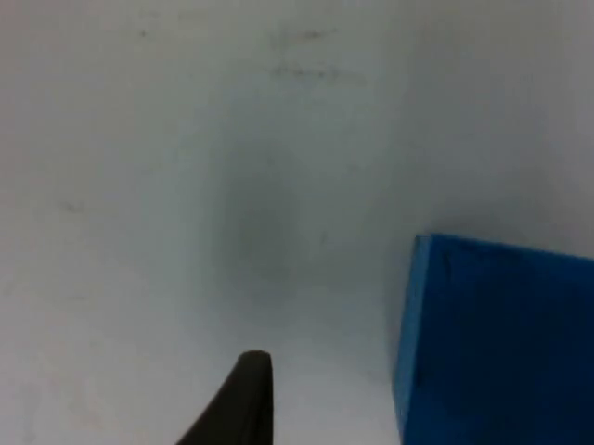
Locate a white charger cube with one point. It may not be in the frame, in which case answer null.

null

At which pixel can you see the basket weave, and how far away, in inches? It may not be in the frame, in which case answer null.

null

Estimate the camera's range to pixel (236, 69). Measure in inches.

~7.6 in

Distance from the blue cube at (501, 342) to pixel (452, 285), in inches? It may not be in the frame, in which case answer null.

~0.6 in

